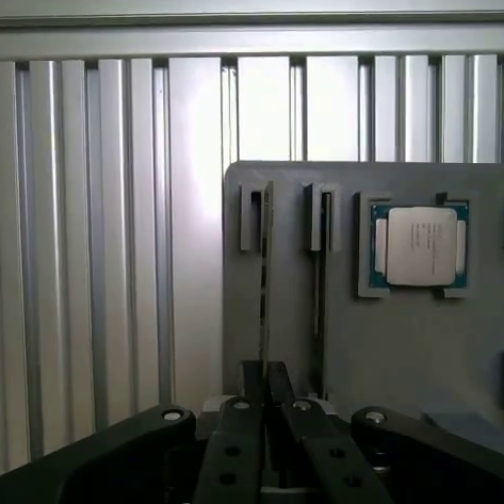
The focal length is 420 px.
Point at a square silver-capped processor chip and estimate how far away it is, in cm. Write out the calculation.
Location: (421, 232)
Edges: (421, 207), (421, 286)
Apparent size = 286 - 207 = 79 px
True size ≈ 4.2 cm
Distance from the camera = focal length * true size / apparent size = 420 * 4.2 / 79 = 22.3 cm
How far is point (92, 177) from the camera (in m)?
0.244
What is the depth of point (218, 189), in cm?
24.2
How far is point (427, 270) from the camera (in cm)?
22.4
